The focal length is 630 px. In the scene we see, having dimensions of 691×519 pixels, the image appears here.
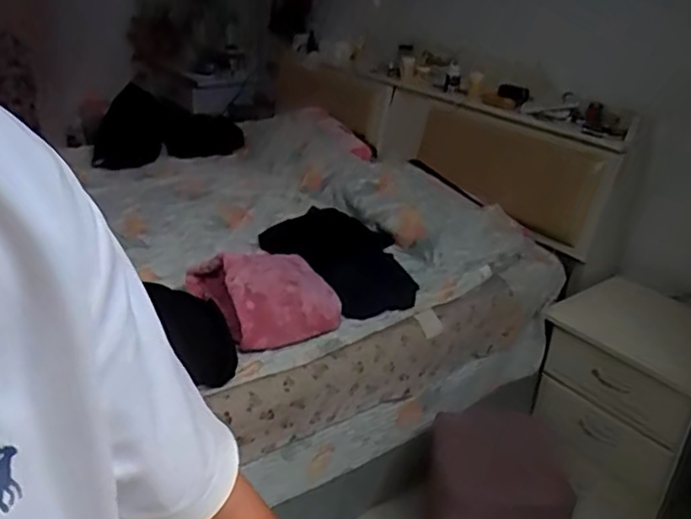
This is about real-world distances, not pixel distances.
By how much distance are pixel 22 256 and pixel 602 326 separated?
1816 mm

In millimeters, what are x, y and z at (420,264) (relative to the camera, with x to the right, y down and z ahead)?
(228, 14, 1895)

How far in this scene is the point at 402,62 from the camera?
2.762 meters

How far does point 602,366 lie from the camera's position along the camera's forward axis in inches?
72.42

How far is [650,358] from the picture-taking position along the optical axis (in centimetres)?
174.6

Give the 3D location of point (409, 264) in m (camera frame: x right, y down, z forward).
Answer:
(0.193, 0.017, 1.903)

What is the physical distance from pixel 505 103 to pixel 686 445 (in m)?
1.268

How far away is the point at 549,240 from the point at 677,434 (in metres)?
0.706

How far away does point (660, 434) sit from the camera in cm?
176.0

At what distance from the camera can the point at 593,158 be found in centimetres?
210.4

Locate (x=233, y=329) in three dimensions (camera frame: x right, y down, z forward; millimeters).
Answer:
(-253, 157, 1420)

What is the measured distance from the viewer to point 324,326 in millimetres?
1518

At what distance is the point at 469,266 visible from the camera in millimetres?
1814

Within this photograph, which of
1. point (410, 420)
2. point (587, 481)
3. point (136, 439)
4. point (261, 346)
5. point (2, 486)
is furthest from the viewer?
point (587, 481)

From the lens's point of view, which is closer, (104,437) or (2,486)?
(2,486)

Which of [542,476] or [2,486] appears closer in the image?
[2,486]

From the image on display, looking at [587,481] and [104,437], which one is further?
[587,481]

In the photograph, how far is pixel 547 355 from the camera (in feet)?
6.429

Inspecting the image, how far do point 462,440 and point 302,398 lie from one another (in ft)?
1.450

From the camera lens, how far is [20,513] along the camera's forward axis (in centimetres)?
27.2

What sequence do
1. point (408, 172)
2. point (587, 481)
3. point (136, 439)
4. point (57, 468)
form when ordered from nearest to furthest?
point (57, 468)
point (136, 439)
point (587, 481)
point (408, 172)

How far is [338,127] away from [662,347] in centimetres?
167.9

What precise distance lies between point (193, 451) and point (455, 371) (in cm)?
144.3
